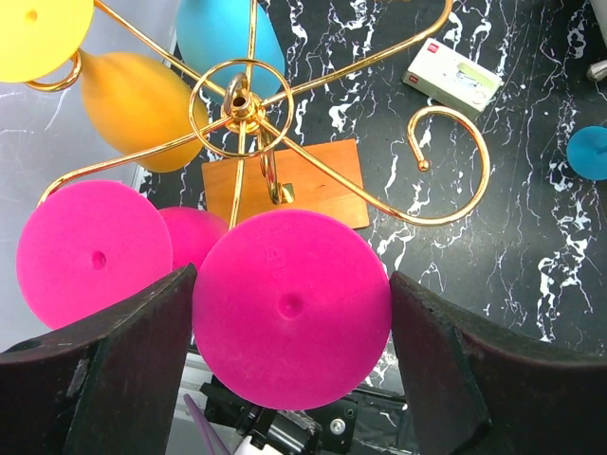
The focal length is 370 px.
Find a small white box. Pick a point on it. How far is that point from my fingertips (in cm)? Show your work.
Where the fingertips would meet: pixel (292, 277), depth ≈ 14.9 cm
Small white box: pixel (441, 73), depth ≈ 48.2 cm
Ahead = object depth - fingertip depth = 48.2 - 14.9 = 33.3 cm
Right of the fingertips ≈ 19.1 cm
Down from the fingertips ≈ -22.4 cm
Distance = sqrt(ahead^2 + right^2 + down^2) = sqrt(33.3^2 + 19.1^2 + (-22.4)^2) = 44.4 cm
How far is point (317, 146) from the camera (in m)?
0.50
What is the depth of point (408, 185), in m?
0.51
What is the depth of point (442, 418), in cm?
9.2
